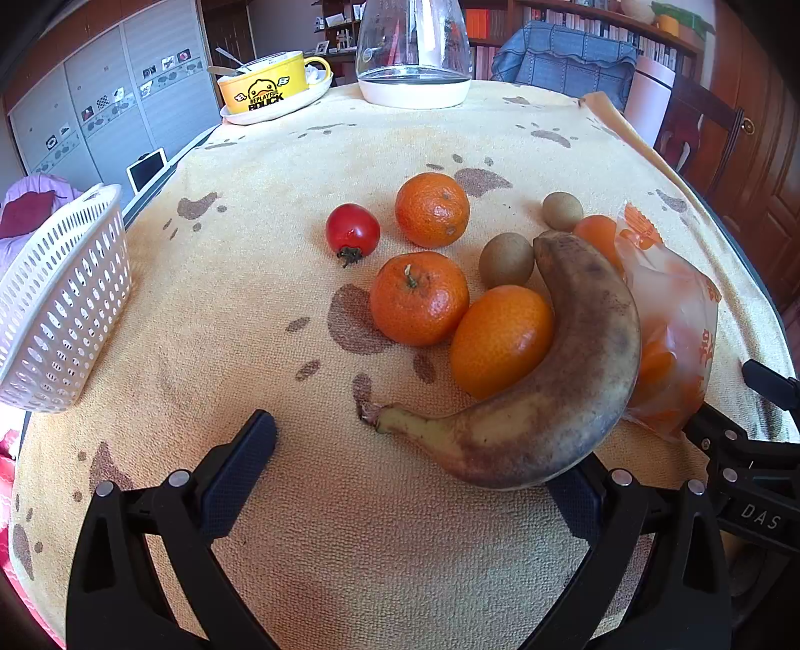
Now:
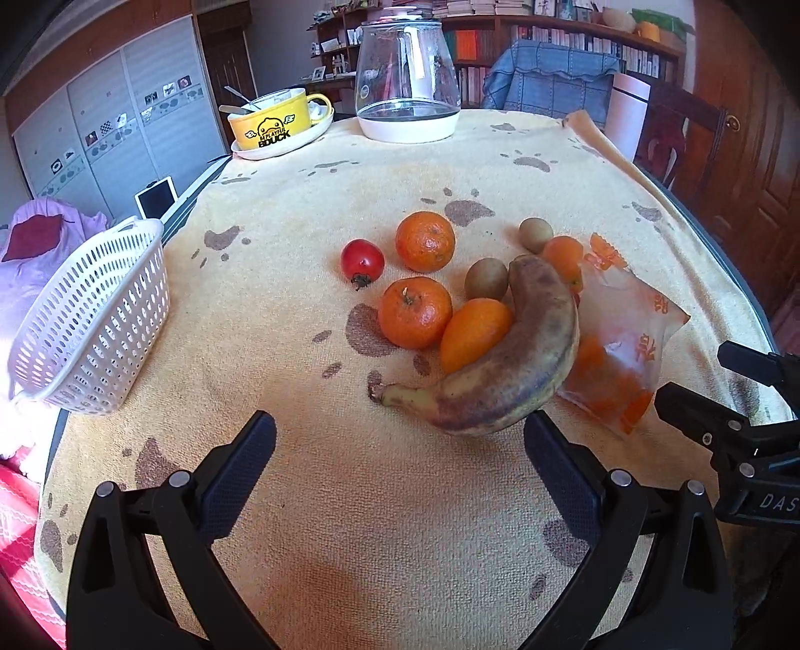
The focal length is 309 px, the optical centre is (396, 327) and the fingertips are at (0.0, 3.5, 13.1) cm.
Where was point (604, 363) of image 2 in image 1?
[667, 371]
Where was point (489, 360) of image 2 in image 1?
[539, 391]
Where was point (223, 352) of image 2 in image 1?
[182, 341]
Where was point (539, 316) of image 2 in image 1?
[599, 326]
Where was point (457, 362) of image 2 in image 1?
[478, 375]
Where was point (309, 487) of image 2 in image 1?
[275, 524]
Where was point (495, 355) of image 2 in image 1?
[546, 385]
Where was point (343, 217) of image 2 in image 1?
[334, 181]
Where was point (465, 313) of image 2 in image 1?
[487, 304]
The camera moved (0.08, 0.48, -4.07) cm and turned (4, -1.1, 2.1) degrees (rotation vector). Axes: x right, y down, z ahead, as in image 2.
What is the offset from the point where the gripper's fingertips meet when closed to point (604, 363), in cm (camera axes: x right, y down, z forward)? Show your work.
Same point in image 1: (667, 371)
Lens distortion: too large to triangulate
Estimated depth: about 11.5 cm
Right of the camera: about 9.3 cm
Down from the camera: about 1.6 cm
From the fingertips = (right, down, depth) - fingertips = (9.3, 1.6, 11.5) - (0.0, 3.5, 13.1) = (9.3, -1.9, -1.6) cm
Between the fingers? no
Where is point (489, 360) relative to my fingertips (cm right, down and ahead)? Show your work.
Same point in image 1: (539, 391)
Lens distortion: small
Without the rotation = (539, 391) rotated by (-4, 1.1, -2.1) degrees = (551, 409)
Parallax in x = 551 - 489 = 62 px
Pixels from centre = 551 - 396 = 155 px
Depth = (focal length * move right - pixels from centre * move ahead) / parallax = (309 * 0.08 - 155 * (-4.07)) / 62 = (24.72 - (-630.85)) / 62 = 655.57 / 62 = 10.6 cm
Right of the camera = (x - centre x) * depth / focal length = (489 - 396) * 10.6 / 309 = 3.2 cm
Down from the camera = (y - centre y) * depth / focal length = (360 - 327) * 10.6 / 309 = 1.1 cm
From the fingertips = (right, down, depth) - fingertips = (3.2, 1.1, 10.6) - (0.0, 3.5, 13.1) = (3.2, -2.4, -2.5) cm
Between the fingers? no
